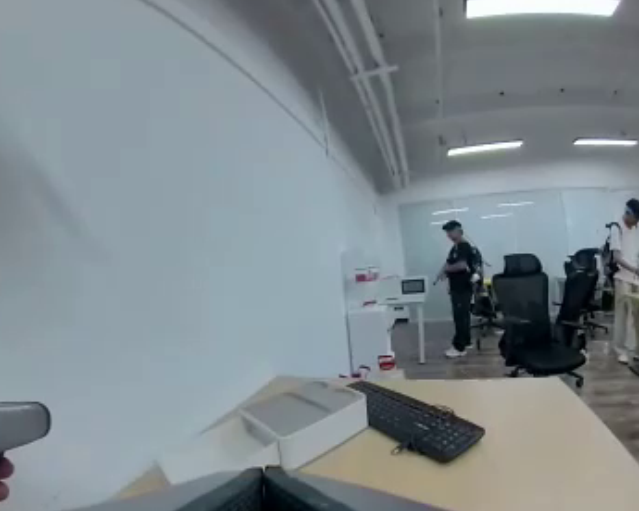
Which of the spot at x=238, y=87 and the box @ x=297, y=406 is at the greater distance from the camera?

The more distant is the spot at x=238, y=87.

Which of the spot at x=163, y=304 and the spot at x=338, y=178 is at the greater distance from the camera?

The more distant is the spot at x=338, y=178.

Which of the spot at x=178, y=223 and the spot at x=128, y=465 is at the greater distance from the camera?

The more distant is the spot at x=178, y=223.

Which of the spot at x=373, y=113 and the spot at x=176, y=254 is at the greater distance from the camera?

The more distant is the spot at x=373, y=113.

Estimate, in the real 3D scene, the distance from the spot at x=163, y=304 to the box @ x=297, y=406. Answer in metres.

Around 0.409 metres, point to point.

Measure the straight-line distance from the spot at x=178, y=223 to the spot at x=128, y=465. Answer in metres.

~0.622 metres

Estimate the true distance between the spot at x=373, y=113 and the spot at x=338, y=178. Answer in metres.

Looks like 0.891 metres.

